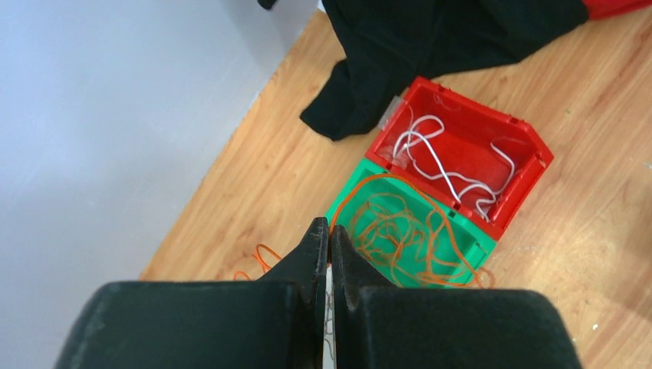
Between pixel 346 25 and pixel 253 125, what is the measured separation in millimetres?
240

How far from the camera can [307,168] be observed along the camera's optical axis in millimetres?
518

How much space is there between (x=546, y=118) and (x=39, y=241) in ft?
2.172

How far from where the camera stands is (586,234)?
380 mm

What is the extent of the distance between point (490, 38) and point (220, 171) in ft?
1.494

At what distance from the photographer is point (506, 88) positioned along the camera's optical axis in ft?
1.455

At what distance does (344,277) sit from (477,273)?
1.189ft

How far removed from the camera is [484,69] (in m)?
0.459

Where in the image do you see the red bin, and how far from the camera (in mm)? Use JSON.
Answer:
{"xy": [532, 163], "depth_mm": 375}

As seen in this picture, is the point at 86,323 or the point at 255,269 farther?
the point at 255,269

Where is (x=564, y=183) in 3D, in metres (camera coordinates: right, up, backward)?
(0.282, 0.006, -0.398)

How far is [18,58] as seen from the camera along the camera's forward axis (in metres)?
0.311

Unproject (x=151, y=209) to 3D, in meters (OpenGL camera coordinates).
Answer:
(-0.288, -0.034, -0.527)

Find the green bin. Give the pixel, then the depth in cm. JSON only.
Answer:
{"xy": [480, 247], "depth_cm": 37.4}

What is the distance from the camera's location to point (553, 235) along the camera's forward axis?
0.390 m

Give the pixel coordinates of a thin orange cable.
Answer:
(396, 231)

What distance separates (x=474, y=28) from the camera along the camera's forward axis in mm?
439

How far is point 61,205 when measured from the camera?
1.354 feet

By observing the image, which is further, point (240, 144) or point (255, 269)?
point (240, 144)

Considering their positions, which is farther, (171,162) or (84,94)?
(171,162)
